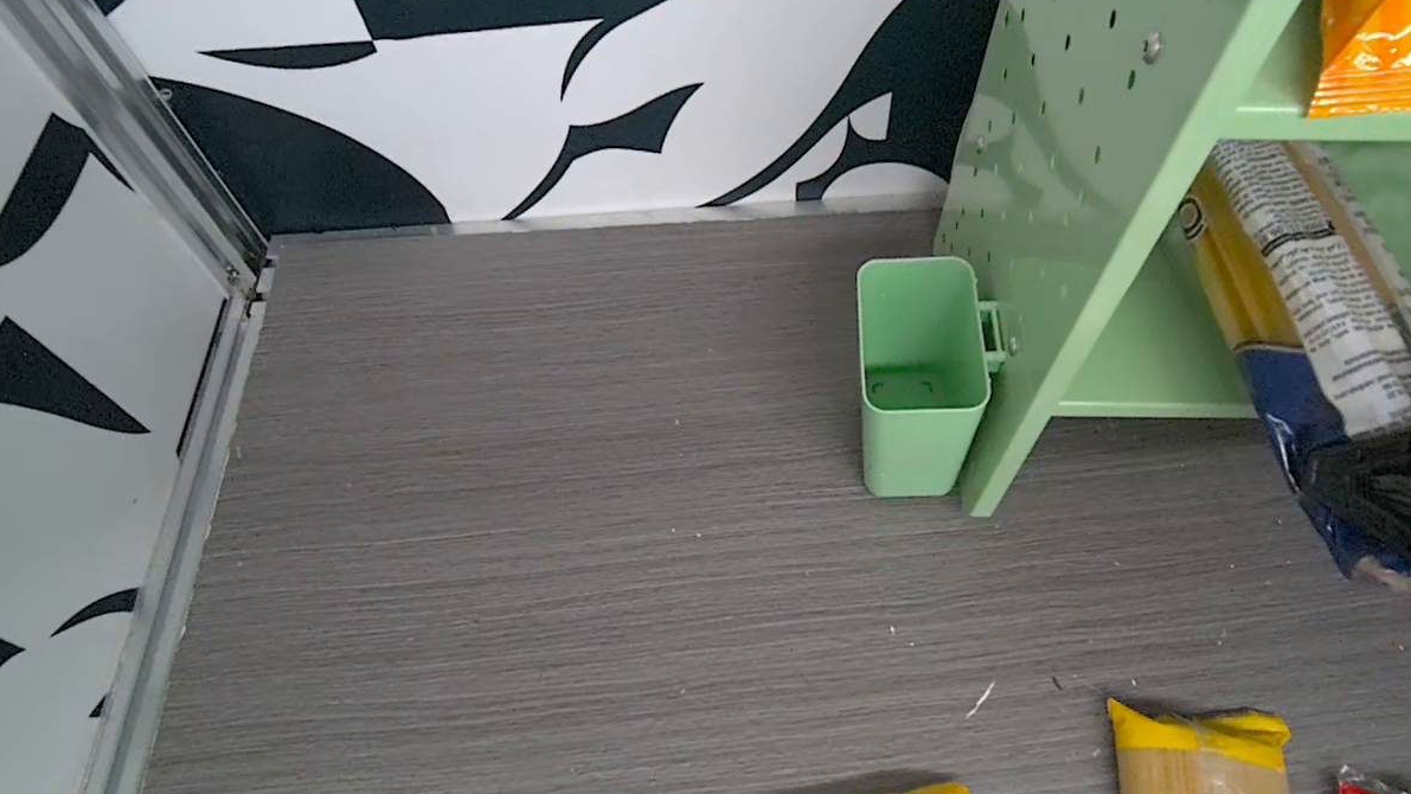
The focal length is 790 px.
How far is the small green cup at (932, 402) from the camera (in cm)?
42.2
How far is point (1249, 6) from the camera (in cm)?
20.2
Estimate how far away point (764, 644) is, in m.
0.435
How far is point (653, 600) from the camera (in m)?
0.446
